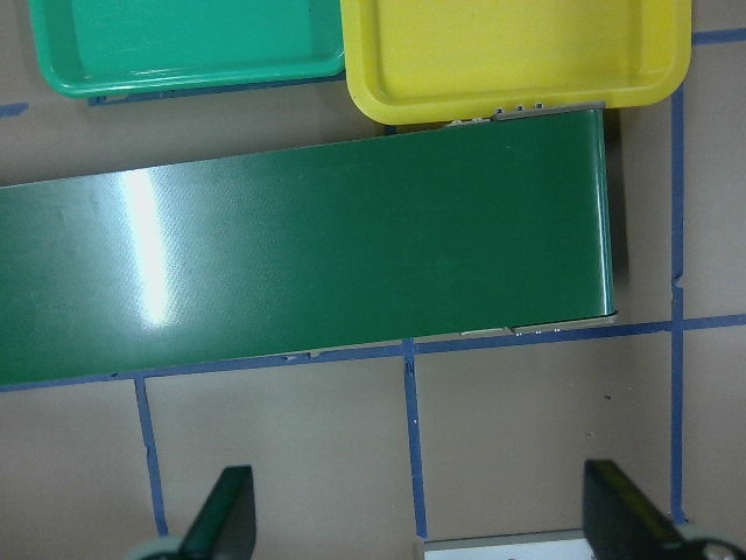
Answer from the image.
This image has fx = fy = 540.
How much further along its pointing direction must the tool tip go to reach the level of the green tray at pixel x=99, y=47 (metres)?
0.308 m
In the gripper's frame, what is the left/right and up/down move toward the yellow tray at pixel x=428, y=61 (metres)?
0.031 m to the right and 0.204 m up
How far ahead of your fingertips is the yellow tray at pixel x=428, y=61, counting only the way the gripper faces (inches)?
12.2 in
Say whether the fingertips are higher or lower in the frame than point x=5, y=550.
higher
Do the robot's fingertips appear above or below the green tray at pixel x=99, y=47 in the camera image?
below
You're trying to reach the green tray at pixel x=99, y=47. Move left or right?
left
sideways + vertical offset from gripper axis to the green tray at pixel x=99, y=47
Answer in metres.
0.239 m to the left and 0.216 m up
